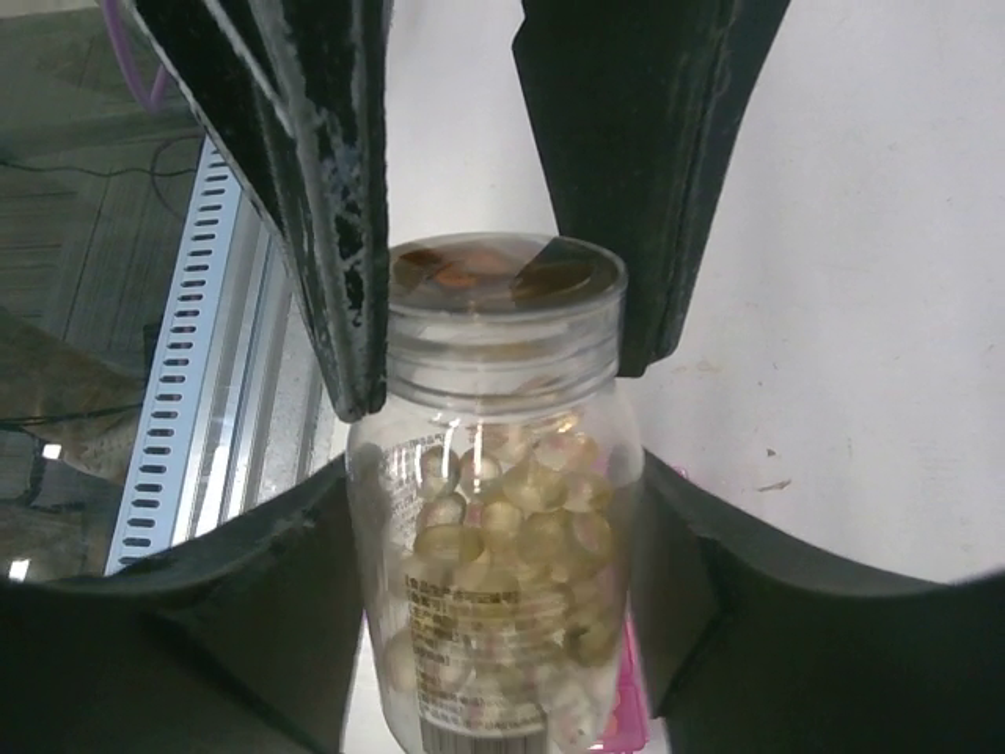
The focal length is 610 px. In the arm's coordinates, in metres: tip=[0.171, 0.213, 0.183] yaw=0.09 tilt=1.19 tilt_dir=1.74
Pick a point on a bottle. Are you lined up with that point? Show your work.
Bottle: at (497, 467)
Going straight down, the gripper lands at: (499, 453)
Error right in the image ≈ 0.011 m
Error up in the image ≈ -0.014 m
Image right, in the arm's axes = (cos(yaw), sin(yaw)) = (cos(0.09), sin(0.09)) = (0.996, 0.090)
Image up, in the arm's axes = (-sin(yaw), cos(yaw)) = (-0.090, 0.996)
Move = error right * image right + error up * image up = 0.011 * (0.996, 0.090) + (-0.014) * (-0.090, 0.996) = (0.012, -0.013) m
Goal = tip + move = (0.171, 0.213) + (0.012, -0.013) = (0.183, 0.200) m
Distance to move = sqrt(0.012^2 + (-0.013)^2) = 0.018 m
Lined up (within 0.02 m)? 0.018 < 0.02, so yes
